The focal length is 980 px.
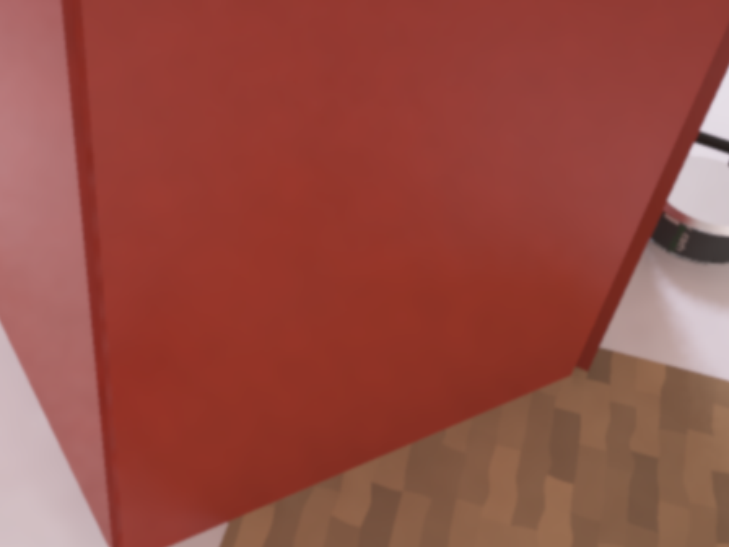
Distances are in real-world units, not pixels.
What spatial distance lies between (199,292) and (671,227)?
1.386ft

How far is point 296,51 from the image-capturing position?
325 mm

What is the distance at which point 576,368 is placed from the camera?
62.1cm

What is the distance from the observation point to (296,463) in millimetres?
504

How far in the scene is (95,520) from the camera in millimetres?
495

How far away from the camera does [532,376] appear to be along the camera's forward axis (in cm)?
58.8

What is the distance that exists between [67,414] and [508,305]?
230 millimetres

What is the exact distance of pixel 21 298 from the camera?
0.485 meters

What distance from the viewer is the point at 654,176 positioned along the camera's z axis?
50.9 centimetres

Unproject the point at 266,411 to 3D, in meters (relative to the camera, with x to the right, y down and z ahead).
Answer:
(-0.046, 0.064, 0.456)

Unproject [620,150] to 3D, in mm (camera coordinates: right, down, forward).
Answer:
(118, -56, 475)

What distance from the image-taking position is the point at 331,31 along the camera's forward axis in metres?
0.328
